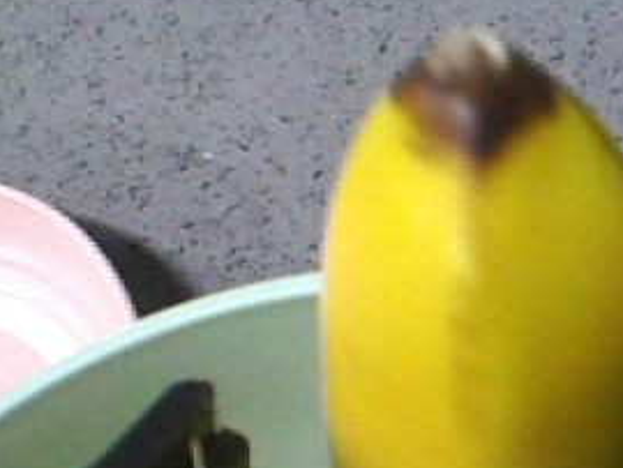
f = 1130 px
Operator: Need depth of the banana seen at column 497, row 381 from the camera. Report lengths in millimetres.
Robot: 107 mm
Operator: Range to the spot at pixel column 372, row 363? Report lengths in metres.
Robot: 0.107 m
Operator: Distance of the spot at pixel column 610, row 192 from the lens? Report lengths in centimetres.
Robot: 11.0 cm
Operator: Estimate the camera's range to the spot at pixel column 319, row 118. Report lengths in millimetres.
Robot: 318 mm
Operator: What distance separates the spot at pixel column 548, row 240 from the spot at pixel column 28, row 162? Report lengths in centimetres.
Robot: 27.0 cm
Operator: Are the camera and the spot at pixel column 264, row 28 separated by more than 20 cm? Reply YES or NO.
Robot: YES
